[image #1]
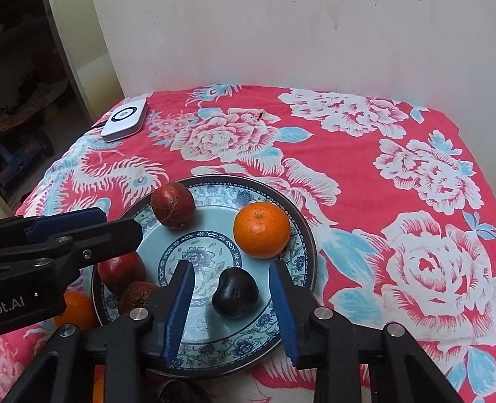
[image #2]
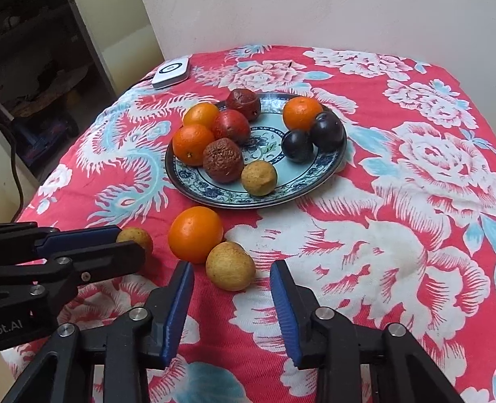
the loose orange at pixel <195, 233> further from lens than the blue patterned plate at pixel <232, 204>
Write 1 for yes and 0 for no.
0
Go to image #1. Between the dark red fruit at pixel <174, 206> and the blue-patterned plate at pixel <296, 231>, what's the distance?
About 8.2 centimetres apart.
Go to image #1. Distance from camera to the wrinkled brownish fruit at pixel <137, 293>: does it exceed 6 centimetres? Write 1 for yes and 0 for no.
1
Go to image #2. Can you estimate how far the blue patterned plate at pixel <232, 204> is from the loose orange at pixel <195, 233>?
Around 3.3 centimetres, point to point.
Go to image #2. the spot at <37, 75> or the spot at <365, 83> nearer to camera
Pretty sure it's the spot at <365, 83>.
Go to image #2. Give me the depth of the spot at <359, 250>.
It's 13.4 centimetres away.
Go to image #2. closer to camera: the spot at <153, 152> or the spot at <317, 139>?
The spot at <317, 139> is closest.
